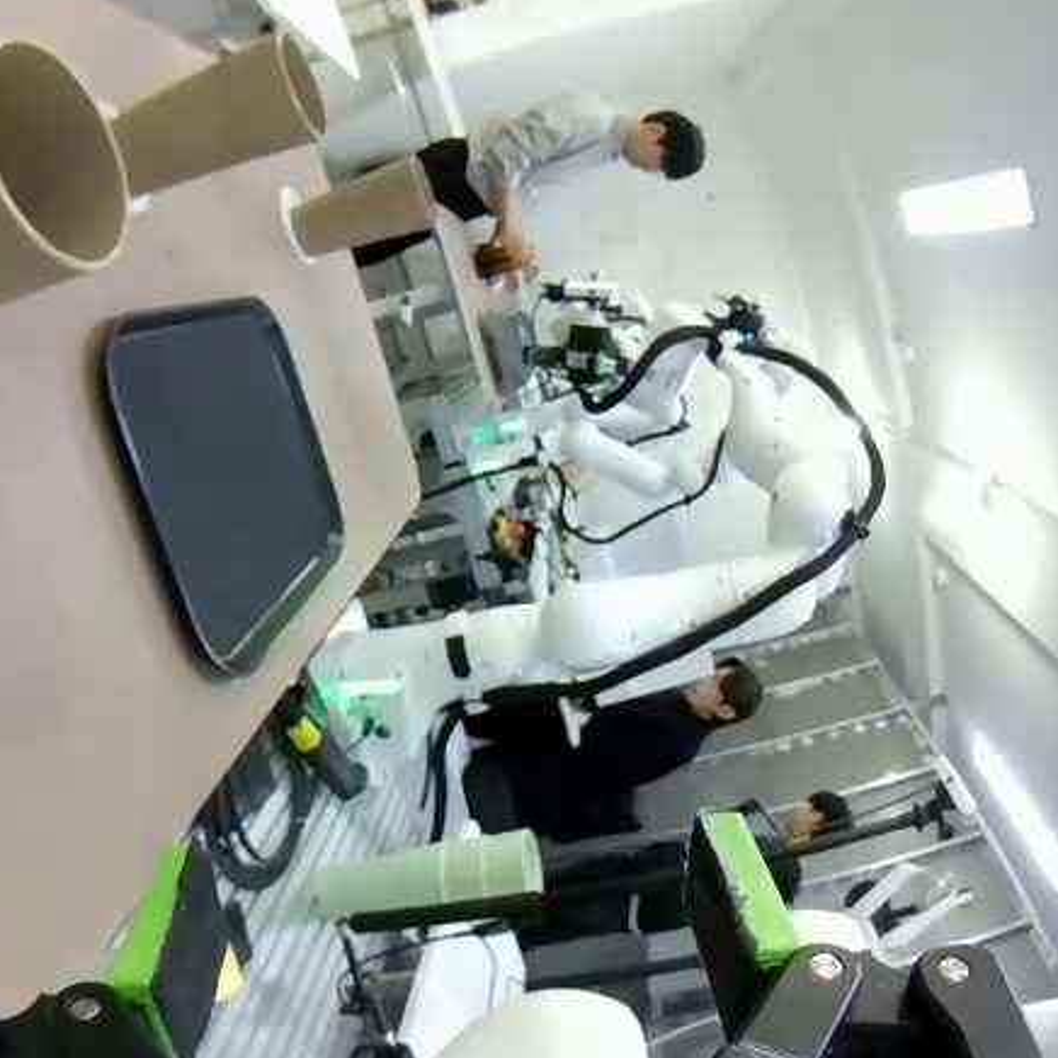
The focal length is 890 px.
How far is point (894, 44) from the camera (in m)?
2.778
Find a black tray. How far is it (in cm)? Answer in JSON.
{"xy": [202, 394], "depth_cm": 66.8}
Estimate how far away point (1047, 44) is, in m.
1.841
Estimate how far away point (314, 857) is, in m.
0.983
